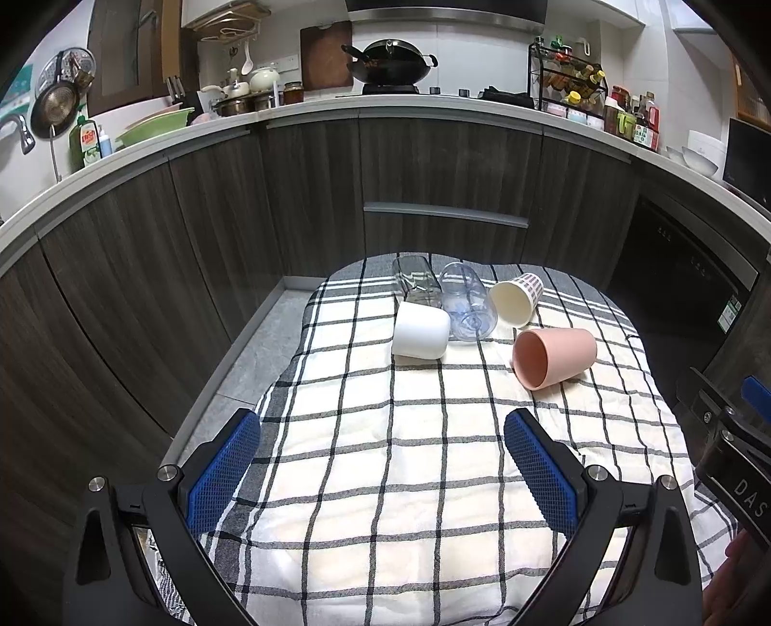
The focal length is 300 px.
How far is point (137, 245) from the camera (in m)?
0.479
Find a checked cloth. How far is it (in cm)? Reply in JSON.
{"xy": [384, 502], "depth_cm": 23.9}
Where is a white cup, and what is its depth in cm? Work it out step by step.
Location: (421, 329)
Edges: (394, 327), (449, 335)
Size in pixels = √((449 − 394)² + (335 − 327)²) = 56 px
Real size ≈ 6.4 cm
Distance = focal length × real size ÷ size in pixels = 300 × 6.4 ÷ 56 = 34.3 cm
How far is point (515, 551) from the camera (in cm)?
19.1
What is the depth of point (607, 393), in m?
0.314
